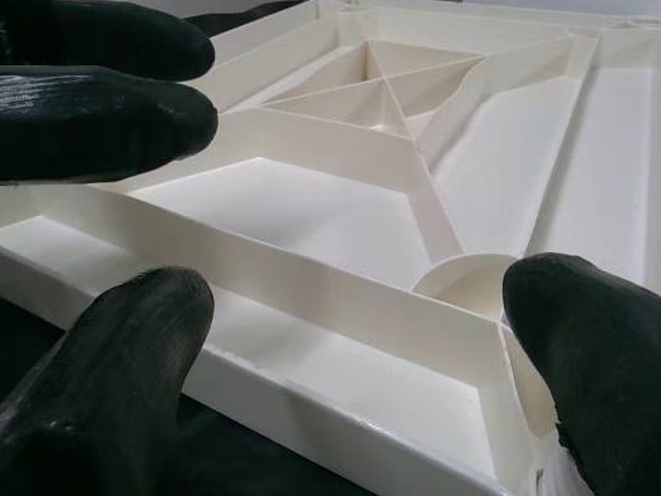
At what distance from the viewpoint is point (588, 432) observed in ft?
0.25

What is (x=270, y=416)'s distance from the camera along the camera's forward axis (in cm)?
13.6

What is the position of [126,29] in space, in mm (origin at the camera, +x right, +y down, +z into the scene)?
(-64, -69, 156)

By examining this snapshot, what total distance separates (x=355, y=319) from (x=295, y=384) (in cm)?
4.8

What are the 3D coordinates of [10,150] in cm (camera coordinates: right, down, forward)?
(-5.4, -1.6, 8.3)

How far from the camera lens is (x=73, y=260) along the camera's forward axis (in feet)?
0.67

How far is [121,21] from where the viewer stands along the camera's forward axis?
6.13 inches

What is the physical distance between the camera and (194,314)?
0.298 ft

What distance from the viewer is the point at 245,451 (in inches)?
5.72

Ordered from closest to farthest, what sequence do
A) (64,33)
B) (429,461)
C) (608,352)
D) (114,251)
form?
(608,352) < (429,461) < (64,33) < (114,251)

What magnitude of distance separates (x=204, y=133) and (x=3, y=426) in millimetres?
67

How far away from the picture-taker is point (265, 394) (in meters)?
0.13

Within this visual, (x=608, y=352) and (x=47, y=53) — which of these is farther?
(x=47, y=53)

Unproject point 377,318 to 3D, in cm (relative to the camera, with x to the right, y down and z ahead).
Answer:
(1.5, 2.2, 16.6)

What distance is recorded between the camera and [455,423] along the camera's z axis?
5.96 inches

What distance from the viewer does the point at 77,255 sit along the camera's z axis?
208 millimetres

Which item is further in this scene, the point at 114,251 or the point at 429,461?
the point at 114,251

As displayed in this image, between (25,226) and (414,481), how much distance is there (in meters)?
0.20

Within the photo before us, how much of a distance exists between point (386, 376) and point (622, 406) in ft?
0.32

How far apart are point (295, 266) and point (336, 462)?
0.07 meters

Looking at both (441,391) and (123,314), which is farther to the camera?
(441,391)

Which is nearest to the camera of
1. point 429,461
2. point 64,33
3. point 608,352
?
point 608,352

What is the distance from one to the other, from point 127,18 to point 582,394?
159 millimetres
